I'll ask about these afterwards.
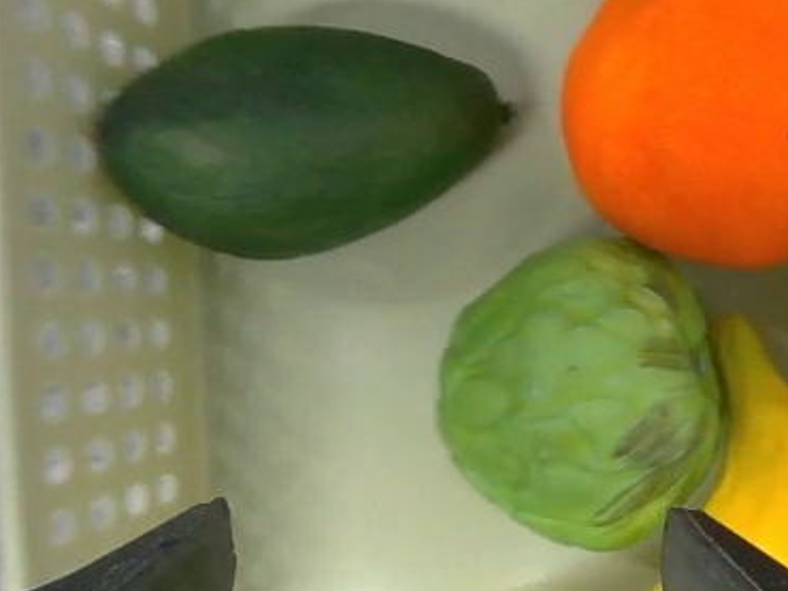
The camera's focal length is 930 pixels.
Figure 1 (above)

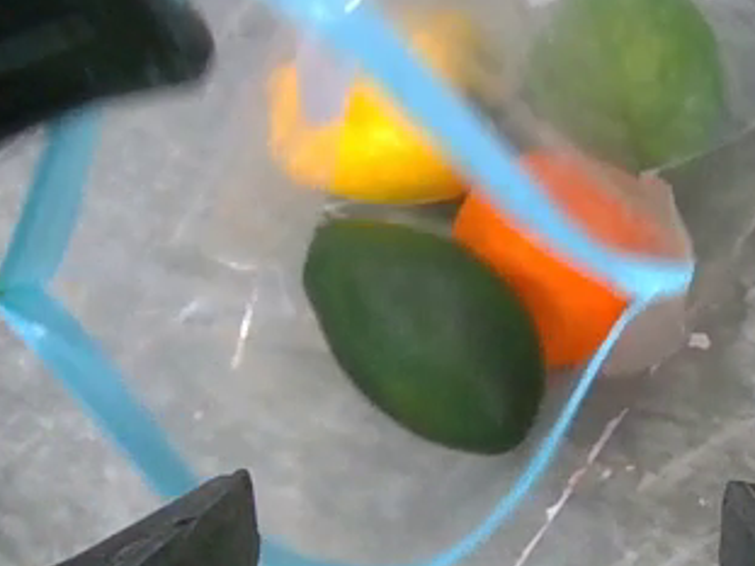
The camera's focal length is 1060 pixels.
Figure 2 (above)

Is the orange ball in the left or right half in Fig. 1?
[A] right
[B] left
A
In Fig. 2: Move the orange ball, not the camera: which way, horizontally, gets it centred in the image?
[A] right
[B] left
B
